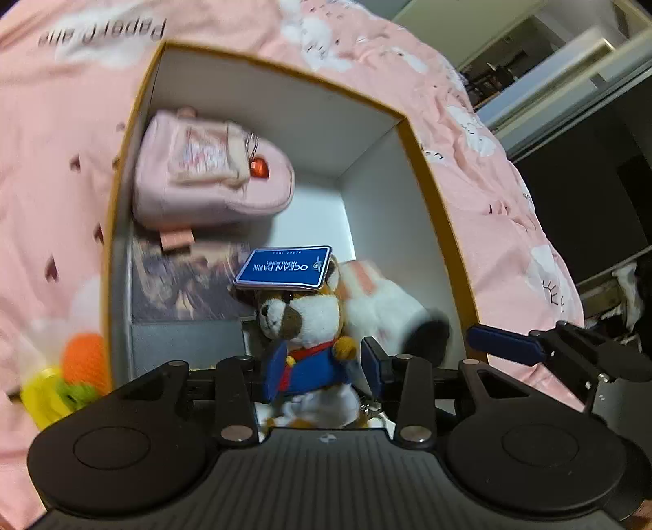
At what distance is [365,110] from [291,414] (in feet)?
0.787

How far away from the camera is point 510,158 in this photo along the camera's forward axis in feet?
5.502

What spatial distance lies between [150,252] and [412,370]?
6.76 inches

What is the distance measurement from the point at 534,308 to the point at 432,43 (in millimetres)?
2200

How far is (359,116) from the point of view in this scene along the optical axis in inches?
9.35

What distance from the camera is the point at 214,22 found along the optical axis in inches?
9.83

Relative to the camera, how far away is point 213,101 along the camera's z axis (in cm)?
18.8

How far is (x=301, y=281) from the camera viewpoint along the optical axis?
0.181 m

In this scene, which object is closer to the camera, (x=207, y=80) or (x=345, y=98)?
(x=207, y=80)

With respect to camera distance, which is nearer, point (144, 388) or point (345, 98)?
point (144, 388)

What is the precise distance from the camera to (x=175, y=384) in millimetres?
78

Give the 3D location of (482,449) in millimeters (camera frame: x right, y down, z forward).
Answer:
(32, 37, 49)

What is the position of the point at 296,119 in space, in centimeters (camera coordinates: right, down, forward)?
(-2.6, -12.6, 22.8)

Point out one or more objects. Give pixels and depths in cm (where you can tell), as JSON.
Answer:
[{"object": "blue tag", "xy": [285, 268], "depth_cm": 19.2}, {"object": "blue jacket", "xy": [318, 373], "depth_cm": 17.7}, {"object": "flat booklet", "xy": [183, 285], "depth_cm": 18.3}, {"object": "small pink backpack", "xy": [203, 179], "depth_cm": 17.5}, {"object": "open box", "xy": [425, 173], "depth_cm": 23.1}, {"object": "door", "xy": [570, 81]}]

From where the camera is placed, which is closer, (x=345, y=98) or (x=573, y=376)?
(x=573, y=376)

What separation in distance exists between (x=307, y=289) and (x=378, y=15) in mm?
2078

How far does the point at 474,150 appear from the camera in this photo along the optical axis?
61.9cm

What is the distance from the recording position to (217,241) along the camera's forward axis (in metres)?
0.208
